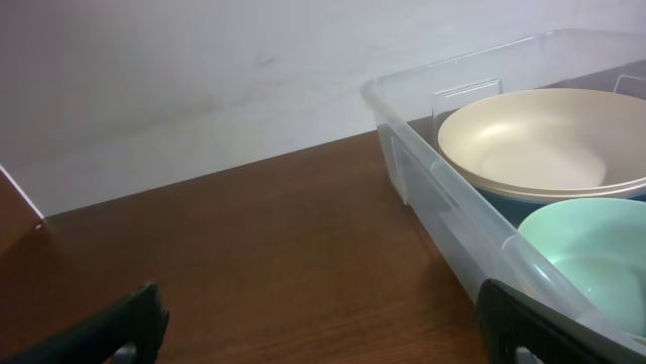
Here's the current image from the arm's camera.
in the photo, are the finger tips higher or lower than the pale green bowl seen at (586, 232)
lower
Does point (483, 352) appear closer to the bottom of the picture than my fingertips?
yes
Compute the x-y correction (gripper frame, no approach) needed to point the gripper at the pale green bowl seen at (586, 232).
right by 8.0 in and down by 2.9 in
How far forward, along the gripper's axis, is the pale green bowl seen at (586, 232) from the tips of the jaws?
about 5.5 in
